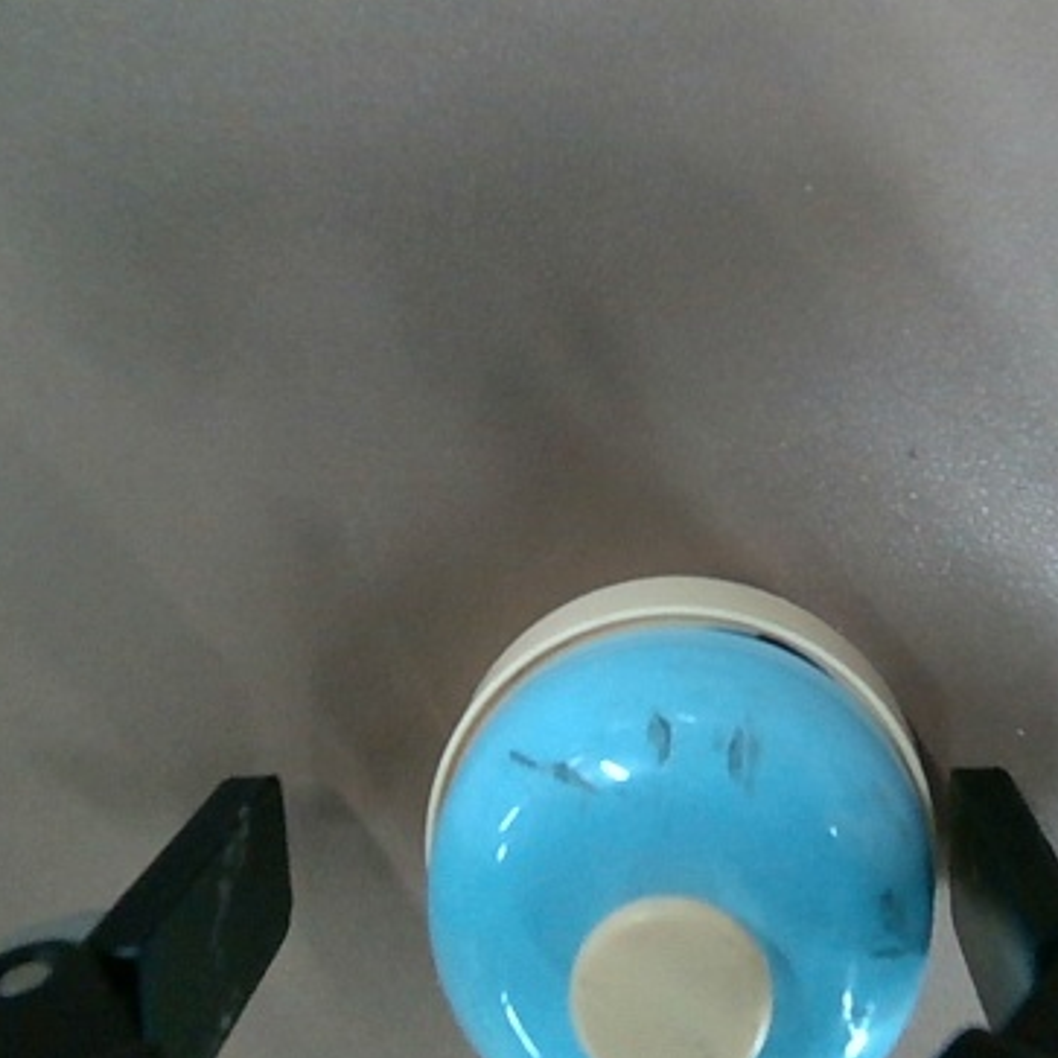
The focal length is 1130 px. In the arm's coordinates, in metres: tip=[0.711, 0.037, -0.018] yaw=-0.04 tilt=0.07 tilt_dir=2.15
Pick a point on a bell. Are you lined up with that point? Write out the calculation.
Bell: at (680, 846)
Where the gripper would land: (617, 791)
Offset right in the picture ~ 0.011 m
Offset up in the picture ~ 0.015 m, after correcting for the viewing angle (in raw pixels, the point is below the landing spot)
Picture right, in the arm's axes = (cos(yaw), sin(yaw)) = (cos(-0.04), sin(-0.04)) = (0.999, -0.040)
Picture up, in the arm's axes = (-sin(yaw), cos(yaw)) = (0.040, 0.999)
Move = offset right * picture right + offset up * picture up = 0.011 * (0.999, -0.040) + 0.015 * (0.040, 0.999) = (0.012, 0.015) m
New position = tip + move = (0.711, 0.037) + (0.012, 0.015) = (0.723, 0.052) m
Length of the move = sqrt(0.012**2 + 0.015**2) = 0.019 m
Lined up (within 0.02 m)? 0.019 < 0.02, so yes
